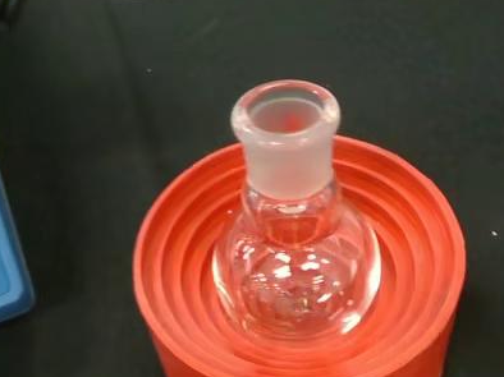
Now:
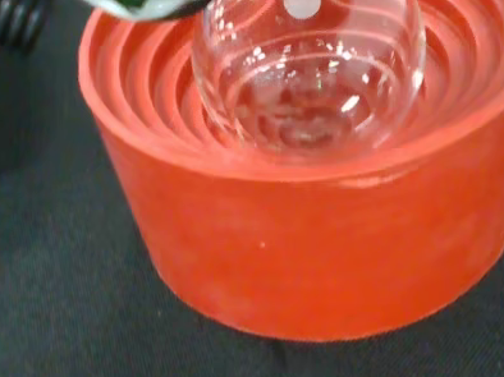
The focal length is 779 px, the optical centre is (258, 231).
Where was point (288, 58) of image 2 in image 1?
[283, 281]
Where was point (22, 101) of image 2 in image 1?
[64, 238]
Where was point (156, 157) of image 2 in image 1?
[193, 368]
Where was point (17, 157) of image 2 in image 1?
[63, 292]
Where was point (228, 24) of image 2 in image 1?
[241, 255]
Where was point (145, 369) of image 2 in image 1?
out of view
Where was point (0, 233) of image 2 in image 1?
[55, 362]
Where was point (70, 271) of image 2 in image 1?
out of view
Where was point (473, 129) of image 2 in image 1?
[407, 361]
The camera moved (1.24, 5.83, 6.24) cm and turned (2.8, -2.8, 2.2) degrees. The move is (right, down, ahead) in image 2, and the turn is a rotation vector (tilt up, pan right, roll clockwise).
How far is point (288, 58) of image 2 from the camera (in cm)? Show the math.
In image 1: (283, 281)
Lens distortion: small
Without the rotation = (283, 281) rotated by (-2.8, 2.8, -2.2) degrees = (324, 318)
Parallax in y = 318 - 58 = 260 px
Pixels from centre = 318 - 231 = 87 px
Depth = (focal length * move down - pixels from centre * move ahead) / parallax = (779 * 5.83 - 87 * 6.24) / 260 = (4541.57 - 542.88) / 260 = 3998.69 / 260 = 15.4 cm
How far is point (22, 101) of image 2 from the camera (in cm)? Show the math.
In image 1: (64, 238)
Lens distortion: small
Without the rotation = (64, 238) rotated by (-2.8, 2.8, -2.2) degrees = (105, 282)
Parallax in y = 282 - 101 = 181 px
Pixels from centre = 282 - 231 = 51 px
Depth = (focal length * move down - pixels from centre * move ahead) / parallax = (779 * 5.83 - 51 * 6.24) / 181 = (4541.57 - 318.24) / 181 = 4223.33 / 181 = 23.3 cm
